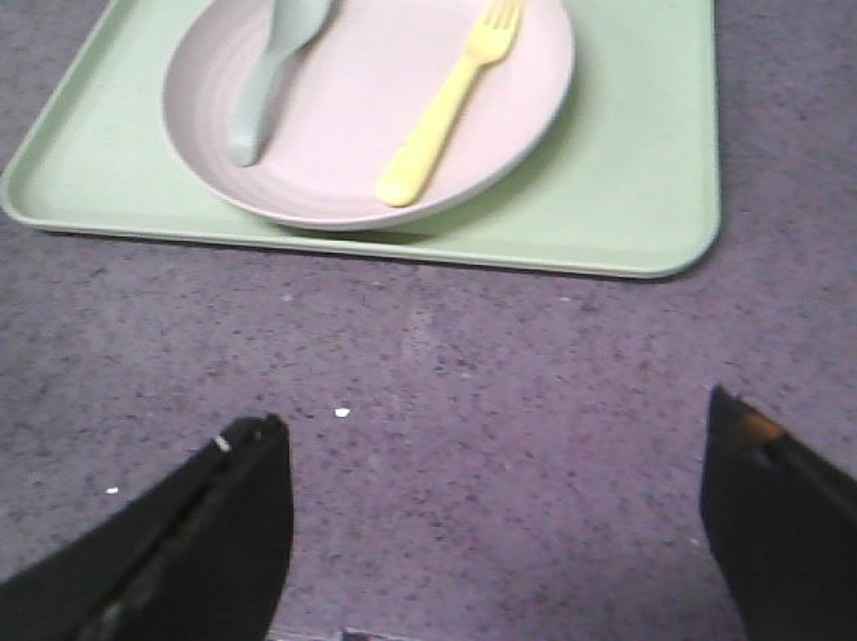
Which way — right or left — should the gripper move to line up with the tray at x=633, y=145? right
From the gripper, is the plate at x=369, y=69 toward the left or right edge of the image? left
Looking at this image, would you say the sage-green spoon at x=271, y=57 sits more than 28 cm from the gripper's fingertips in a direct line? True or false? true
The sage-green spoon at x=271, y=57 stays put; if you carried the yellow fork at x=449, y=100 there, would you move it right or left across the image? left
Does moving the gripper forward 20 cm result in the fingertips stopping short of the plate at x=369, y=69? True or false? true
